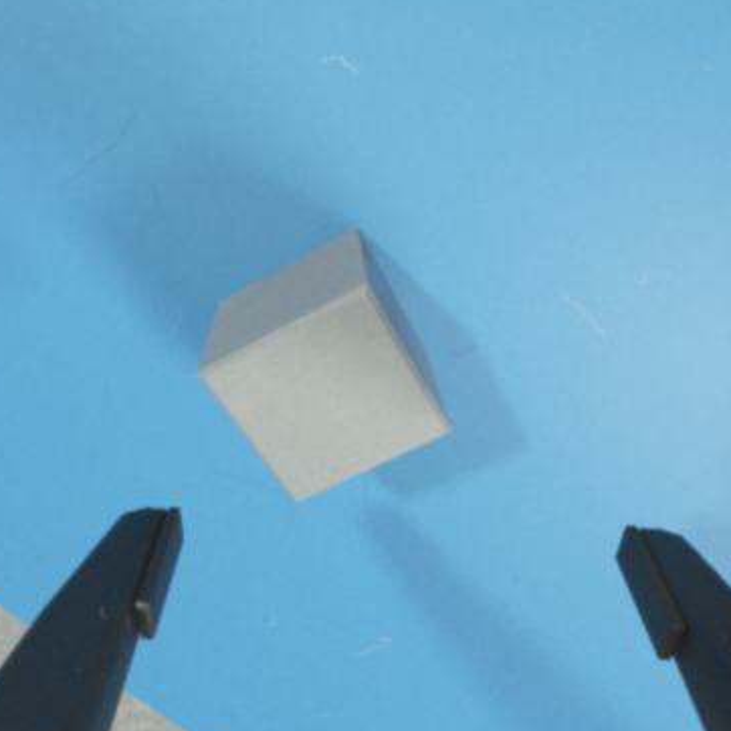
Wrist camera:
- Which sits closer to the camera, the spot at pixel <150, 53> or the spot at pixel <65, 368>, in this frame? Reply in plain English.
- The spot at pixel <150, 53> is closer to the camera.
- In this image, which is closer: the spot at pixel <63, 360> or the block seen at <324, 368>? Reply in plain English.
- The block seen at <324, 368> is closer to the camera.
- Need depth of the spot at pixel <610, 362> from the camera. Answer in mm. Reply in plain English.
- The depth is 148 mm.
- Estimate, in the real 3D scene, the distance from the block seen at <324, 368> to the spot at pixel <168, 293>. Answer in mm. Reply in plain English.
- Looks like 45 mm.
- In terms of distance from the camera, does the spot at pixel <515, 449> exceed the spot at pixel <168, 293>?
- Yes.
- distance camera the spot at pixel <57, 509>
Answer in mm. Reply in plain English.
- 158 mm from the camera.
